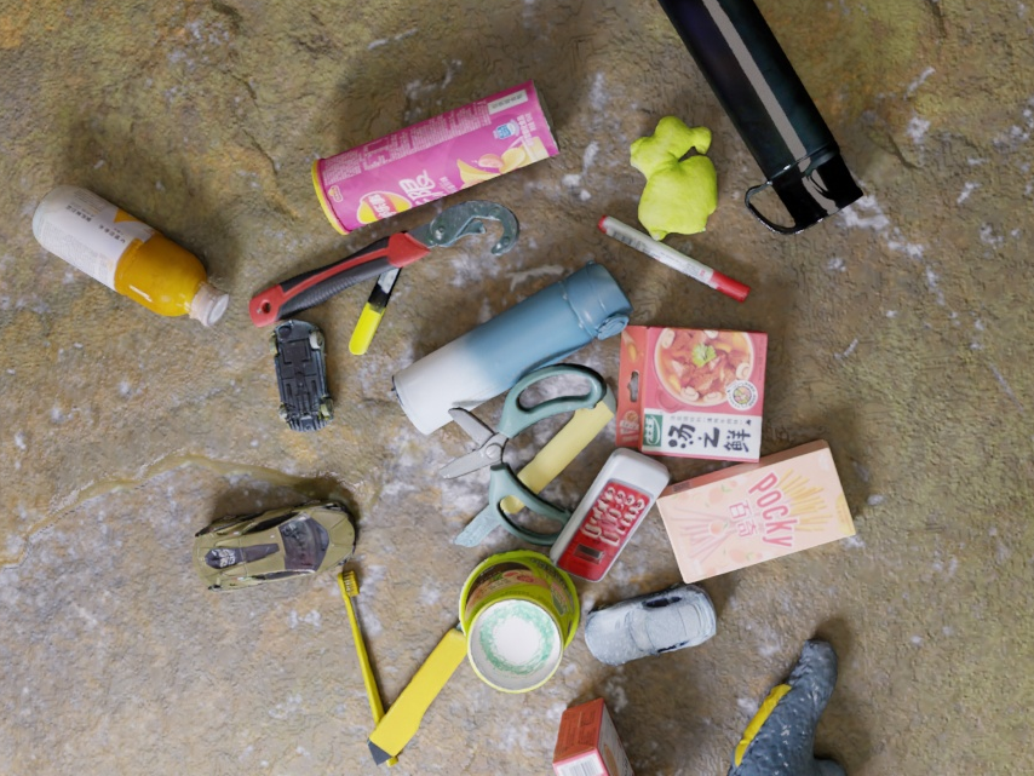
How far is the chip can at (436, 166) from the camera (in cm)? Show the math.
Opposite edges: (320, 201), (547, 116)
Physical size across the line of sight ≈ 21.4 cm
Apparent size = sqrt((547 - 320)^2 + (201 - 116)^2) = 242 px
Focal length ≈ 1110 px
Depth = focal length * physical size / apparent size = 1110 * 21.4 / 242 = 98.2 cm
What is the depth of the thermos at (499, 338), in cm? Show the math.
Opposite edges: (403, 411), (620, 288)
Physical size across the line of sight ≈ 22.2 cm
Apparent size = sqrt((620 - 403)^2 + (411 - 288)^2) = 249 px
Depth = focal length * physical size / apparent size = 1110 * 22.2 / 249 = 99.0 cm
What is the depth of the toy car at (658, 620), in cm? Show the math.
Opposite edges: (586, 643), (714, 608)
Physical size across the line of sight ≈ 11.9 cm
Apparent size = sqrt((714 - 586)^2 + (643 - 608)^2) = 133 px
Depth = focal length * physical size / apparent size = 1110 * 11.9 / 133 = 99.3 cm
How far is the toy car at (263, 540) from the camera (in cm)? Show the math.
Opposite edges: (193, 559), (355, 531)
Physical size across the line of sight ≈ 15.5 cm
Apparent size = sqrt((355 - 193)^2 + (559 - 531)^2) = 164 px
Depth = focal length * physical size / apparent size = 1110 * 15.5 / 164 = 104.9 cm
